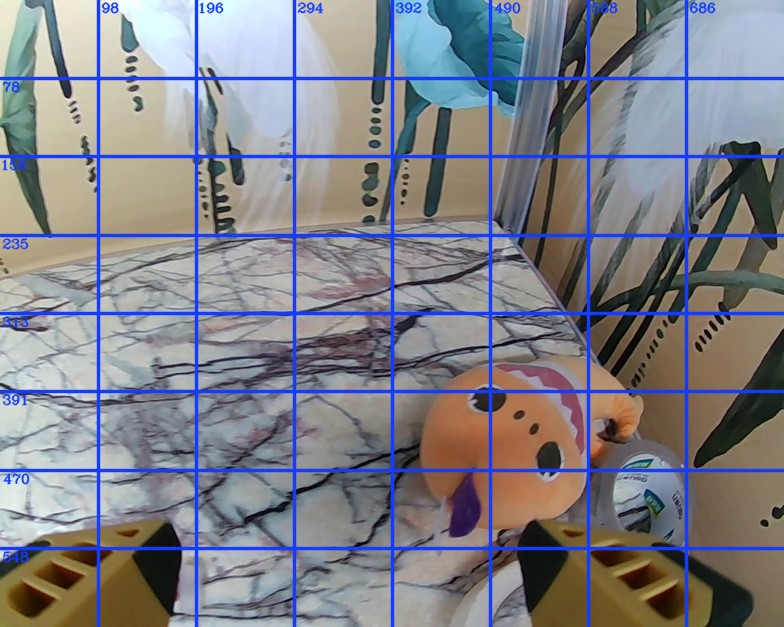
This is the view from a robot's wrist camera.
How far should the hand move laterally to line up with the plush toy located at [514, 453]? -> Right 8.7 cm.
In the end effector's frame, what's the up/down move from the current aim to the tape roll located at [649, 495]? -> Down 16.2 cm.
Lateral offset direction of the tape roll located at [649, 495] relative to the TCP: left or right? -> Right.
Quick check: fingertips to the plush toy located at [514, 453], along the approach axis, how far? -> 9.1 cm.
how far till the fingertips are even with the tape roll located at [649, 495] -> 9.3 cm.
